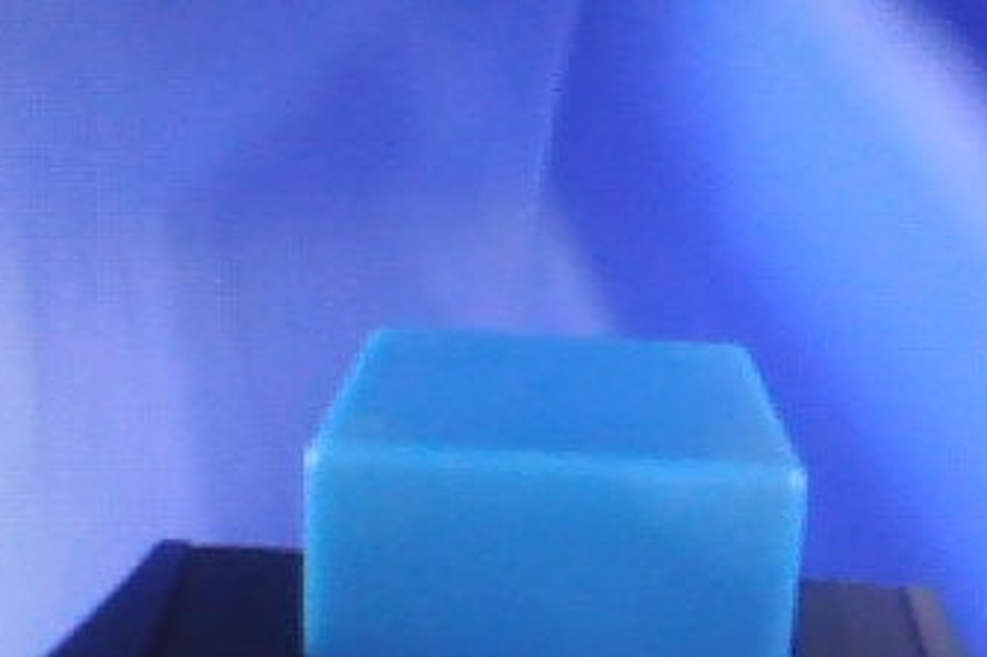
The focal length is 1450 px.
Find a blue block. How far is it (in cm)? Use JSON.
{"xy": [555, 520], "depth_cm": 9.7}
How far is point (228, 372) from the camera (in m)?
0.455
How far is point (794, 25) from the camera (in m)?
0.348
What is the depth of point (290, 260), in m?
0.495
